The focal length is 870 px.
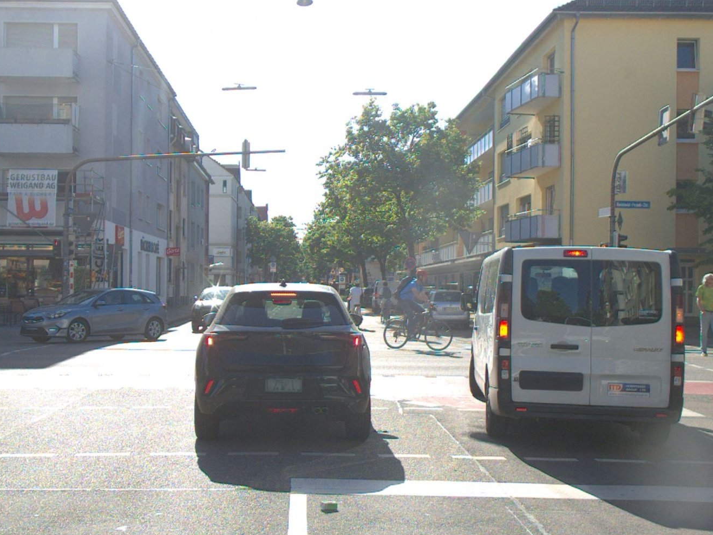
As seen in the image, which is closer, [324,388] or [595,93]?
[324,388]

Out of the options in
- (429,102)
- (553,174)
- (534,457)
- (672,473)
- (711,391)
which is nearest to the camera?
(672,473)

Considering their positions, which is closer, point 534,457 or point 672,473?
point 672,473

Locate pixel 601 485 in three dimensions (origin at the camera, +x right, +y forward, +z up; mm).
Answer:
(1984, 7172, -1687)

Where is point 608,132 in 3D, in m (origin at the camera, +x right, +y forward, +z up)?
(10.21, 36.20, 5.23)

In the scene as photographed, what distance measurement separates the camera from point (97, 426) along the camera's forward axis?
9404 mm

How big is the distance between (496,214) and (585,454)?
40.6 meters

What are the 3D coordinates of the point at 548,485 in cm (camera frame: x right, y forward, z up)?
(152, 700, -165)

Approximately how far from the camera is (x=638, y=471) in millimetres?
7686

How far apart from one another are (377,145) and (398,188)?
3277 millimetres

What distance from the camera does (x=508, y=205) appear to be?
45157 mm

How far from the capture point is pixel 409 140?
48.9m

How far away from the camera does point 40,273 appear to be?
39.0m

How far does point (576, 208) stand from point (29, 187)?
2150cm

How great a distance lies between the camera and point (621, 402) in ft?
28.0

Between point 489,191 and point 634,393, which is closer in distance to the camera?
point 634,393

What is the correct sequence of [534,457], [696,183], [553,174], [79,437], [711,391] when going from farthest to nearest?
[553,174] > [696,183] > [711,391] > [79,437] > [534,457]

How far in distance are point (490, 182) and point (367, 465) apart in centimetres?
4266

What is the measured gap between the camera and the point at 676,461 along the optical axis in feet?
27.1

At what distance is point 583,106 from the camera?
36.2 metres

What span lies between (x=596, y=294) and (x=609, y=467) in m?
3.11

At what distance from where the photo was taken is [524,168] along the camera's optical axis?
37813mm

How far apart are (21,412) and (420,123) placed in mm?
36135
